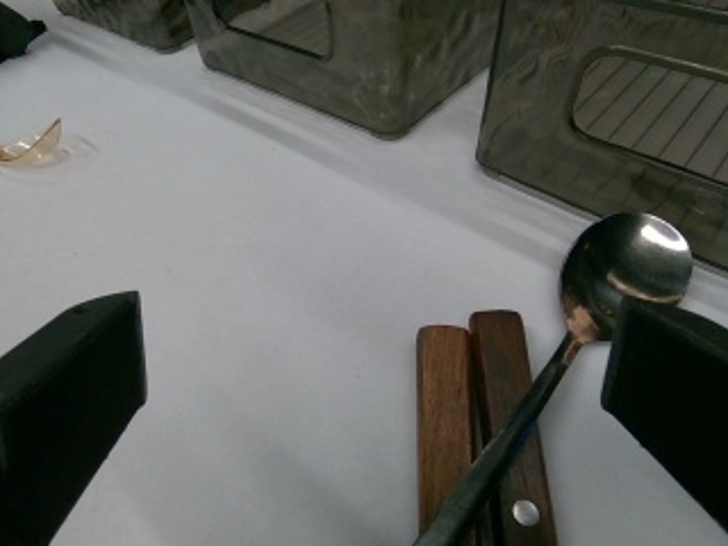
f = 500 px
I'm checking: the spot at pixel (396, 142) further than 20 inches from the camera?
No.
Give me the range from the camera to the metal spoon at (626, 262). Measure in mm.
164 millimeters.
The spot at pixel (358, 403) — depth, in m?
0.15 meters.
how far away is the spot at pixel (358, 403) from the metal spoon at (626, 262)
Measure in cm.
10 centimeters.
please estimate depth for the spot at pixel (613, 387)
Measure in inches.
4 inches.
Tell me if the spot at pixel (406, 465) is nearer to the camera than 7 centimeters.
No.
